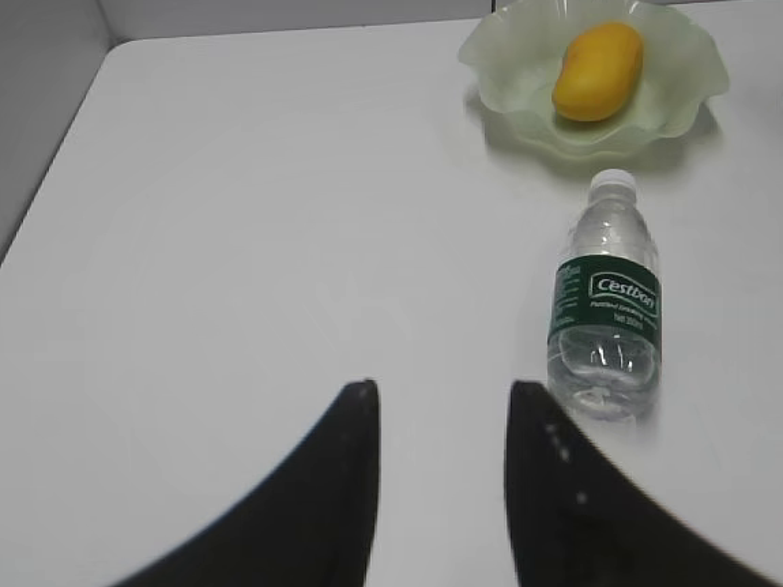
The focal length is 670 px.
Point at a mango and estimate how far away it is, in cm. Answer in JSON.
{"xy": [599, 74], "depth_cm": 54.2}
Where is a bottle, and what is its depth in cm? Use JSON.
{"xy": [606, 323], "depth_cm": 34.8}
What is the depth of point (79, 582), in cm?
33.7
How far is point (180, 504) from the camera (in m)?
0.362
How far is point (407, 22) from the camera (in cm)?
70.6
